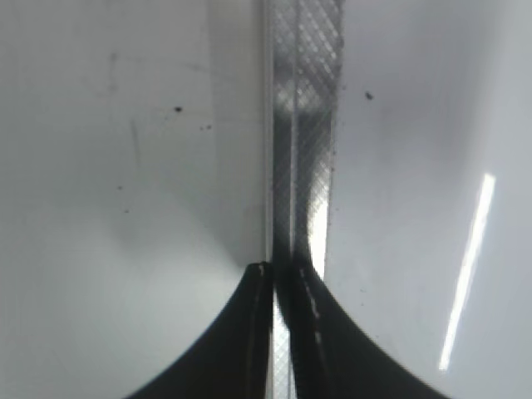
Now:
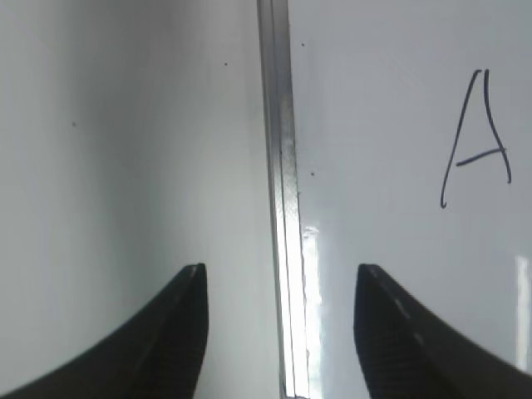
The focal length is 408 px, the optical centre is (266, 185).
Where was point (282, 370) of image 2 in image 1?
out of view
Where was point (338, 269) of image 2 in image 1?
out of view
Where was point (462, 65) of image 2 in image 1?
out of view
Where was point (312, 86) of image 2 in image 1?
[395, 171]
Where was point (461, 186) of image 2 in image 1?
out of view
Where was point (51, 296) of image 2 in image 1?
out of view
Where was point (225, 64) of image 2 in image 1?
[183, 116]
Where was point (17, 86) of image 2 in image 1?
out of view
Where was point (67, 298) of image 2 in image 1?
out of view
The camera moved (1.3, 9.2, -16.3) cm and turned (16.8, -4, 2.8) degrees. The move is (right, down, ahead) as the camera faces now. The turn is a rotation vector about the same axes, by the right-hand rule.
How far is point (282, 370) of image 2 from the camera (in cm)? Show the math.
Same point in image 1: out of view, so can't triangulate
Estimated depth ≈ 29.0 cm
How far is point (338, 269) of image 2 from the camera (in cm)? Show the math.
Same point in image 1: out of view, so can't triangulate
Estimated depth ≈ 28.4 cm
